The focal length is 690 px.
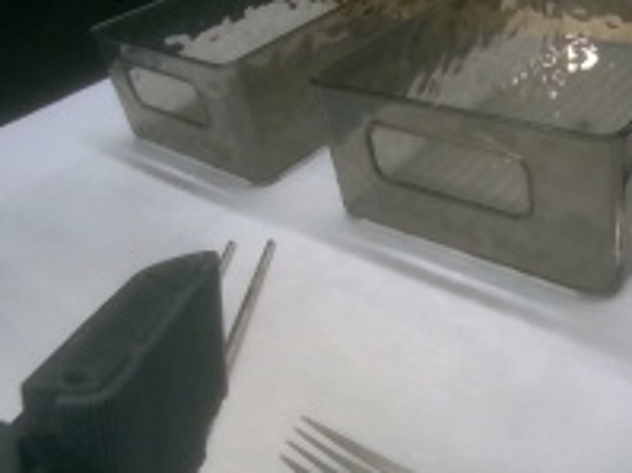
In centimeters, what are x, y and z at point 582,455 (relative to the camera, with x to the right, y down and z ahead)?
(8.8, 7.3, 21.9)

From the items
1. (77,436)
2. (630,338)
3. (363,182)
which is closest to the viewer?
(77,436)

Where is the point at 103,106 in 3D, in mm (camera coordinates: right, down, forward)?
(-164, -101, 562)

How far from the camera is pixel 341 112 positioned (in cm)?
32.1

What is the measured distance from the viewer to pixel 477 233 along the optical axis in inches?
11.80

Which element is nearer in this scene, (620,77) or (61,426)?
(61,426)

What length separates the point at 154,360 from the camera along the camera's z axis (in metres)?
0.079

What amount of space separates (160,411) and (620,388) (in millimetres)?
204

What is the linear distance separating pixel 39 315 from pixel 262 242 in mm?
113

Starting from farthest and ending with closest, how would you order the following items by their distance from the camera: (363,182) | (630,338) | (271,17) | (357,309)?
(271,17)
(363,182)
(357,309)
(630,338)

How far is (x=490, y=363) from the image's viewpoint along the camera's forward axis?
0.856ft

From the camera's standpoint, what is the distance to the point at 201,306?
93 mm

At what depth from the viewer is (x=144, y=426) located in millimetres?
77

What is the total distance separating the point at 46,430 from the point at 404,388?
0.203 metres

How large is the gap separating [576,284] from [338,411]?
0.111 metres

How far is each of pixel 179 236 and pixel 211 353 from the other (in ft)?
0.965

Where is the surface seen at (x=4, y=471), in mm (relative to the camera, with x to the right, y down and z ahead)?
(-28, 21, 65)

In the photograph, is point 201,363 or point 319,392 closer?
point 201,363

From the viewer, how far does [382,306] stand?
0.301 m

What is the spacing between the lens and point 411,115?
0.287 metres

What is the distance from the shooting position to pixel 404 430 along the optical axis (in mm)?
245

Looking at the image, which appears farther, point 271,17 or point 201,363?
point 271,17

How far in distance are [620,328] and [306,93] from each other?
228mm
